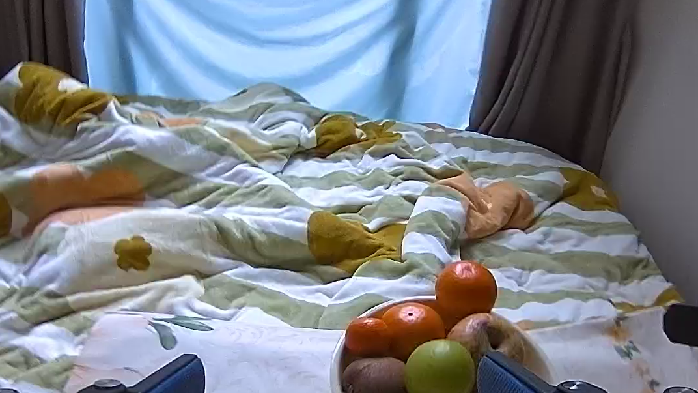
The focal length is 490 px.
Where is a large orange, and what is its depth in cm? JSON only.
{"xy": [415, 325], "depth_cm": 39.9}
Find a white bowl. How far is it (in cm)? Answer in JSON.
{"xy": [335, 381], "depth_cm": 36.5}
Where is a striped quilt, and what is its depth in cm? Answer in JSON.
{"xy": [75, 202], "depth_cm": 82.0}
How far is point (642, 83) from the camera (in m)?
1.131
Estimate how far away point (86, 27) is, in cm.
128.8
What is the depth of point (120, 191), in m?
0.857
